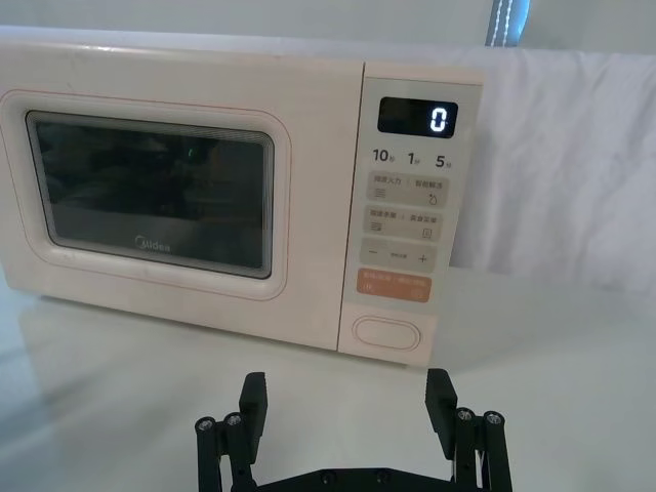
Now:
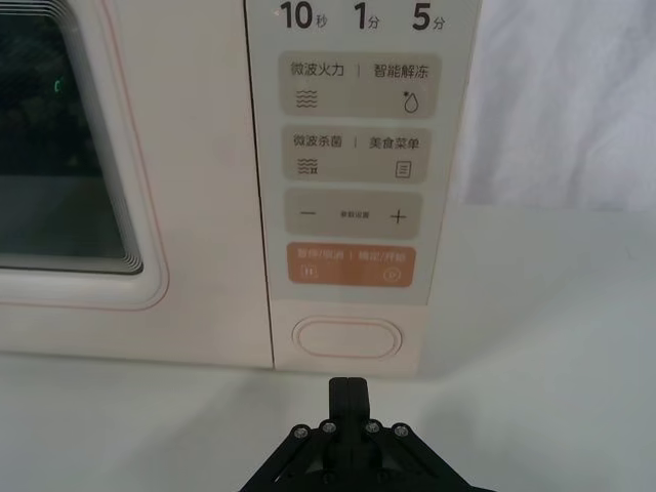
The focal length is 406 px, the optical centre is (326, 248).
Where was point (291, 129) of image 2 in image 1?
[370, 207]
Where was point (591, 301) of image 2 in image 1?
[566, 347]
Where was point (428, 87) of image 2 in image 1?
[442, 193]
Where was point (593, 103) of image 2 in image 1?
[592, 204]
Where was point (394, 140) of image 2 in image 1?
[423, 217]
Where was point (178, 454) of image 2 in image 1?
[276, 389]
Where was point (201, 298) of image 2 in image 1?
[301, 297]
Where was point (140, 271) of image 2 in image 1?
[268, 277]
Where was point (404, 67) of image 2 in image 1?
[430, 182]
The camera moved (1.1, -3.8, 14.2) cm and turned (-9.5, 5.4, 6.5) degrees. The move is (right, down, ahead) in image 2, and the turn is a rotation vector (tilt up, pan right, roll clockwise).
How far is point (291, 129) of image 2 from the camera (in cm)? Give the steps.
In image 1: (370, 207)
Lens distortion: small
Without the rotation = (370, 207) rotated by (9.5, -5.4, -6.5) degrees = (323, 135)
Disparity in x = 323 - 291 = 32 px
Pixels from centre = 323 - 326 = -3 px
Depth = (focal length * move right - pixels from centre * move ahead) / disparity = (406 * 1.1 - (-3) * 14.2) / 32 = (446.6 - (-42.6)) / 32 = 489.2 / 32 = 15.3 cm
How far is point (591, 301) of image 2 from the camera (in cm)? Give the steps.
In image 1: (566, 347)
Lens distortion: small
Without the rotation = (566, 347) rotated by (9.5, -5.4, -6.5) degrees = (518, 251)
Disparity in x = 518 - 591 = -73 px
Pixels from centre = 518 - 326 = 192 px
Depth = (focal length * move right - pixels from centre * move ahead) / disparity = (406 * 1.1 - 192 * 14.2) / (-73) = (446.6 - 2726.4) / (-73) = -2279.8 / (-73) = 31.2 cm
